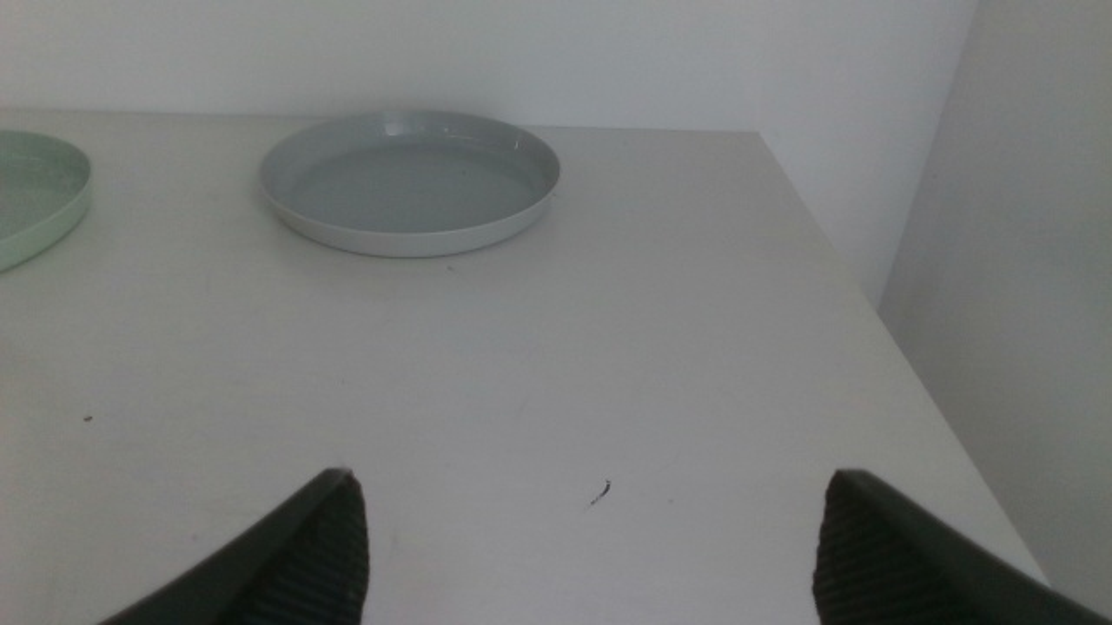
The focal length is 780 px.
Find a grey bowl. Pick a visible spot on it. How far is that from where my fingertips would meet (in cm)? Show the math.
Where the fingertips would meet: pixel (600, 520), depth ≈ 11.9 cm
Grey bowl: pixel (412, 179), depth ≈ 52.9 cm
Ahead = object depth - fingertip depth = 52.9 - 11.9 = 41.0 cm
Right of the fingertips ≈ -10.3 cm
Down from the fingertips ≈ -12.0 cm
Straight-line distance = √(ahead² + right² + down²) = √(41.0² + (-10.3)² + (-12.0)²) = 43.9 cm
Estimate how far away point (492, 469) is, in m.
0.317
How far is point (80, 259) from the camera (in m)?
0.430
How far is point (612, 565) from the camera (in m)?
0.281
